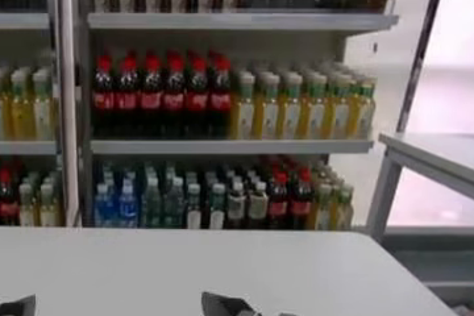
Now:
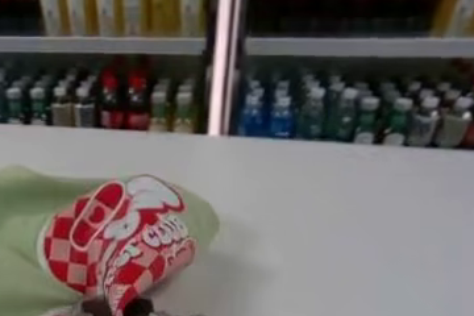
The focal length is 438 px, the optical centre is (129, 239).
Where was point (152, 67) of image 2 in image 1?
[22, 163]
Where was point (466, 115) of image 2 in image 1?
[264, 195]
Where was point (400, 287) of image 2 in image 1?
[44, 313]
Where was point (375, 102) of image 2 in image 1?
[198, 187]
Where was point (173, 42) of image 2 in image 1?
[32, 145]
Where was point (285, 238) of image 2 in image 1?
out of view
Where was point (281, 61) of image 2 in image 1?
[130, 156]
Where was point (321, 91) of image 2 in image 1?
[156, 180]
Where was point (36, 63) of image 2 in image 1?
out of view
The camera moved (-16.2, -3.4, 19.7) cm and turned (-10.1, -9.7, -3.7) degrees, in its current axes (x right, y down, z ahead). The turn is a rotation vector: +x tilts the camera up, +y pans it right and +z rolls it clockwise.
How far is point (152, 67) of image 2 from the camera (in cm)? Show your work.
Match in image 1: (22, 163)
Lens distortion: small
Corrected for the turn = (22, 163) rotated by (10.1, 9.7, 3.7) degrees = (103, 78)
Shift in x = 103 - 152 = -49 px
Pixels from centre = 103 - 129 = -26 px
Depth = (focal length × move right - pixels from centre × move ahead) / shift = (438 × (-16.2) - (-26) × 19.7) / (-49) = (-7095.6 - (-512.2)) / (-49) = -6583.4 / (-49) = 134.4 cm
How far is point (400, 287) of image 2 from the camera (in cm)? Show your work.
Match in image 1: (44, 313)
Lens distortion: small
Corrected for the turn = (44, 313) rotated by (10.1, 9.7, 3.7) degrees = (118, 231)
Shift in x = 118 - 400 = -282 px
Pixels from centre = 118 - 129 = -11 px
Depth = (focal length × move right - pixels from centre × move ahead) / shift = (438 × (-16.2) - (-11) × 19.7) / (-282) = (-7095.6 - (-216.7)) / (-282) = -6878.9 / (-282) = 24.4 cm
